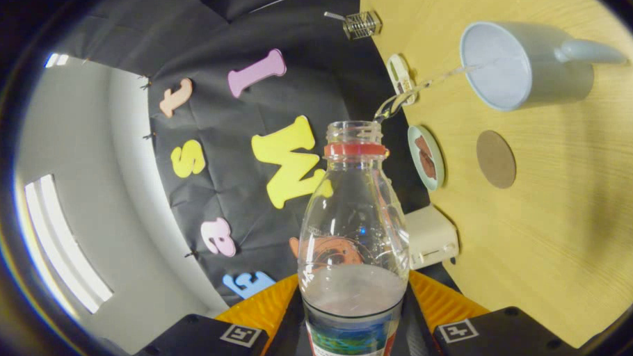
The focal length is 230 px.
How far is the bottle @ column 353, row 251 from me, looking through this camera? Don't use digits.
Answer: nine centimetres
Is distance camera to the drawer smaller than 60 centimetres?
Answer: not found
Where in the image can you see a coaster?
Answer: column 496, row 158
